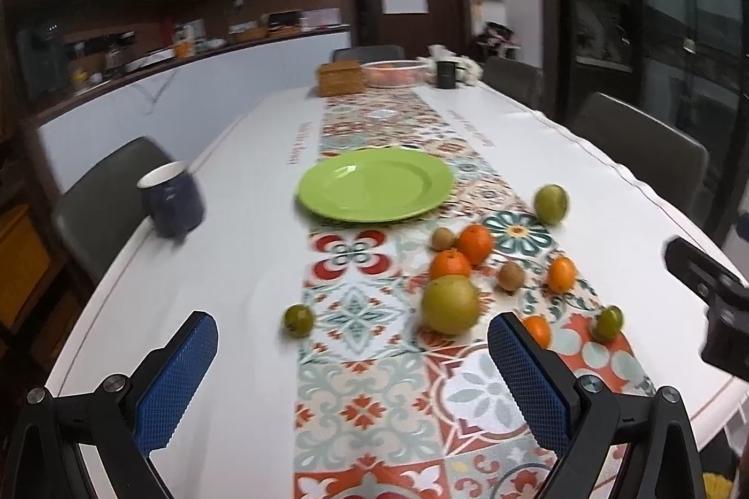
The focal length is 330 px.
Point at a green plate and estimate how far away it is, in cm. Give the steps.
Position in the image: (375, 184)
Edges: (298, 189), (453, 180)
Size in the image = sqrt((453 - 298)^2 + (189 - 180)^2) = 155 px
True size ≈ 21.5 cm
Depth = focal length * true size / size in the image = 330 * 21.5 / 155 = 45.8 cm
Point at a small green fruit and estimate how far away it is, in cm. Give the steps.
Position in the image: (298, 320)
Edges: (298, 304), (298, 337)
Size in the image = 337 - 304 = 33 px
True size ≈ 2.8 cm
Depth = focal length * true size / size in the image = 330 * 2.8 / 33 = 28.0 cm
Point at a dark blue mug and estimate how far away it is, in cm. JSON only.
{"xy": [170, 192], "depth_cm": 38.7}
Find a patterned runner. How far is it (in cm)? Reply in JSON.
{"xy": [417, 450], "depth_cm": 17.6}
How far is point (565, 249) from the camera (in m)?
0.319
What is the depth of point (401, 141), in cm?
63.0
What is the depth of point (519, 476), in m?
0.143
